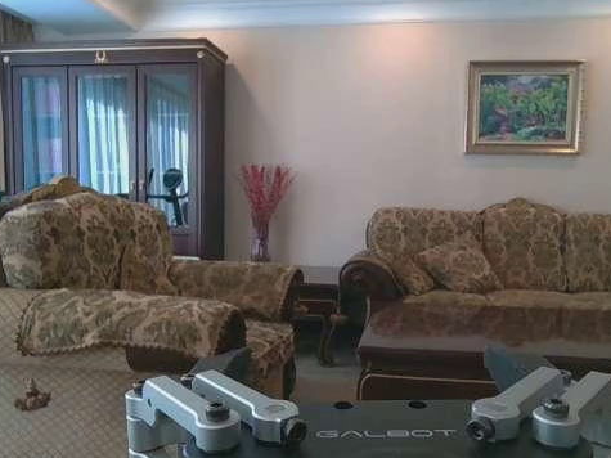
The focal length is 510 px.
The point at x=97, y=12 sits 136.7 in from the camera.
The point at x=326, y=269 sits 130.5 in from the camera.
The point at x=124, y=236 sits 79.4 in from the camera.
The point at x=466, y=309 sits 83.5 in from the camera.
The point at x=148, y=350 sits 53.5 in from the camera.
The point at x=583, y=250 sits 116.1 in from the camera.
